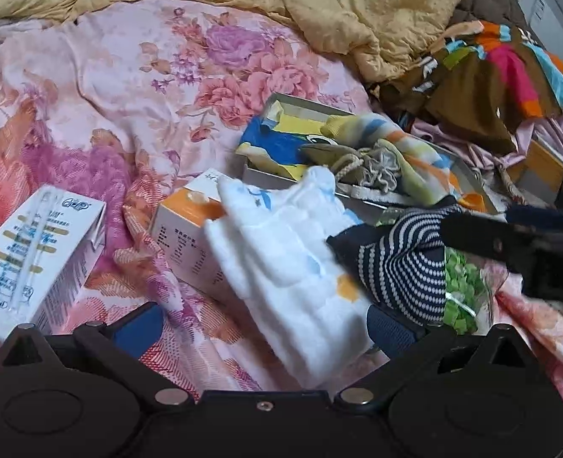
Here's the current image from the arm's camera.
closer: the surface at (328, 285) or the surface at (472, 271):
The surface at (328, 285)
closer: the surface at (189, 241) or the surface at (311, 169):
The surface at (189, 241)
closer: the surface at (438, 176) or the surface at (74, 195):
The surface at (74, 195)
distance the surface at (472, 271) to the surface at (438, 176):
10 centimetres
the surface at (346, 186) camera range:
29 centimetres
distance between the surface at (328, 285) and the surface at (74, 195):
16 centimetres
